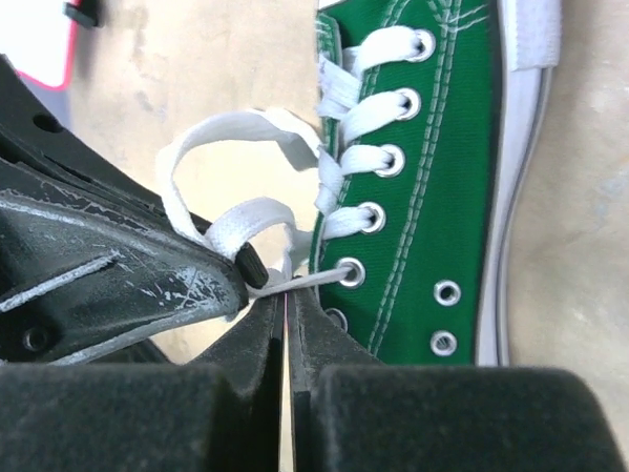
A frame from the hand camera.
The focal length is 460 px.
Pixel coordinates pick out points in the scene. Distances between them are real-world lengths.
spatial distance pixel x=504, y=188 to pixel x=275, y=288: 8.3 cm
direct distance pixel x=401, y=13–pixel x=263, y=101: 14.8 cm
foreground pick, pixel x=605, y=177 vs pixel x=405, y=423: pixel x=405, y=423
